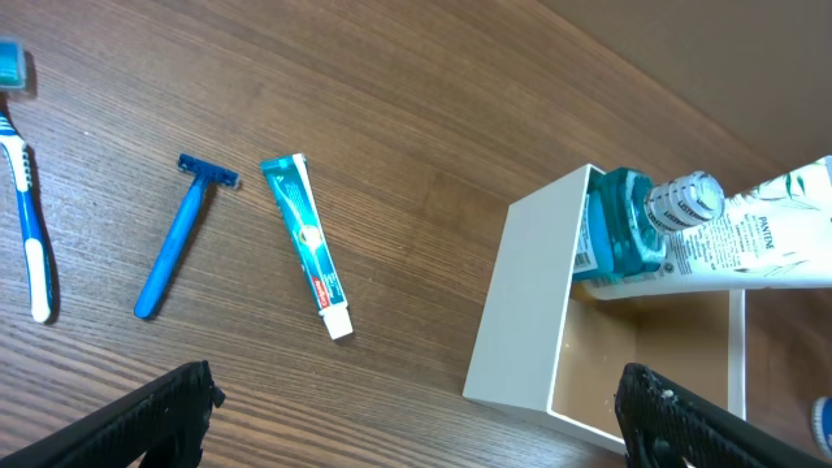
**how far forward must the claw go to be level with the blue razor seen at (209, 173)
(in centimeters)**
21.3 centimeters.

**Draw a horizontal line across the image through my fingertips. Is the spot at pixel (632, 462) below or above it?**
Below.

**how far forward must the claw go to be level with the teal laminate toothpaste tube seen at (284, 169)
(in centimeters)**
23.7 centimeters.

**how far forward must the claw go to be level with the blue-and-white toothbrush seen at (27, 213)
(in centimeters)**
15.8 centimeters.

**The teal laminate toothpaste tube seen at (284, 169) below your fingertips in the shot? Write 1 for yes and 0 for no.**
0.

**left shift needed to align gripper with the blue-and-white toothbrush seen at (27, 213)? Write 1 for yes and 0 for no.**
1

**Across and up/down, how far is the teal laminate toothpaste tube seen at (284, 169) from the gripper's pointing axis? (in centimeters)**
10.0 centimeters left, 2.4 centimeters down.

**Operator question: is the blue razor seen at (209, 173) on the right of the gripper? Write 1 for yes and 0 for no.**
0

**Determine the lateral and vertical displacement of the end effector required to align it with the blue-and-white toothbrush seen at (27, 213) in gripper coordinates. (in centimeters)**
23.2 centimeters left, 2.6 centimeters down.

